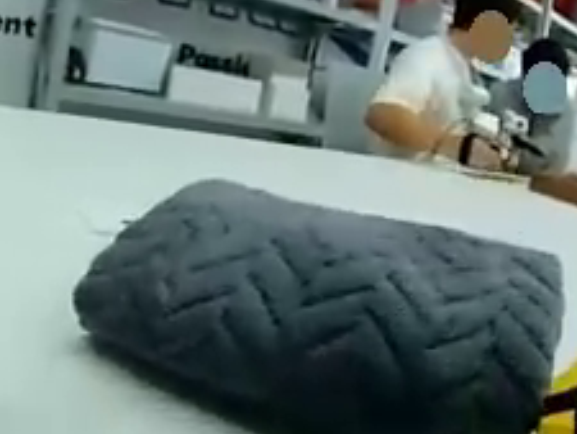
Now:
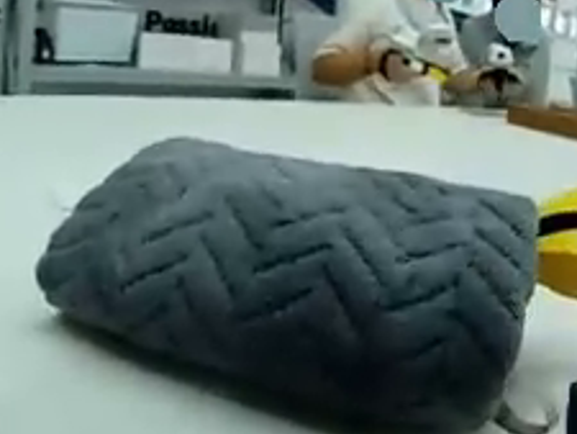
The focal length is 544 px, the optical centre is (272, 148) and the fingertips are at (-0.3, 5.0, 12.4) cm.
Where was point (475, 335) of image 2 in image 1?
[511, 370]
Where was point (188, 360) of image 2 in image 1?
[221, 390]
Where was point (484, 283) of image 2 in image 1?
[518, 325]
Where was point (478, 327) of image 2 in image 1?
[514, 364]
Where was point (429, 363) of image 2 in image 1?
[468, 397]
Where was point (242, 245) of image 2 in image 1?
[288, 281]
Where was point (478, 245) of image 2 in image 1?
[511, 292]
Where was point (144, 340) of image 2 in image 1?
[179, 368]
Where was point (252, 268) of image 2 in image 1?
[299, 303]
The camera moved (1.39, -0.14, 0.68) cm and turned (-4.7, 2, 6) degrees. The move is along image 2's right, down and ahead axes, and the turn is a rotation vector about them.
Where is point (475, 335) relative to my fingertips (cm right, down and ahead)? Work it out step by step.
Same point in image 1: (511, 370)
Lens distortion: too large to triangulate
Depth by eye ≈ 15.4 cm
Right of the camera ≈ 6.3 cm
Down from the camera ≈ 5.8 cm
From the fingertips = (right, down, depth) - fingertips = (6.3, 5.8, 15.4) - (-0.3, 5.0, 12.4) = (6.6, 0.8, 3.0) cm
If I closed now, would that point be between the fingertips? no
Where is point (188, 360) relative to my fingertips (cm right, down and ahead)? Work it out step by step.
Same point in image 1: (221, 390)
Lens distortion: too large to triangulate
Depth by eye ≈ 19.7 cm
Right of the camera ≈ -3.2 cm
Down from the camera ≈ 8.2 cm
From the fingertips = (right, down, depth) - fingertips = (-3.2, 8.2, 19.7) - (-0.3, 5.0, 12.4) = (-2.9, 3.2, 7.3) cm
If I closed now, would that point be between the fingertips? no
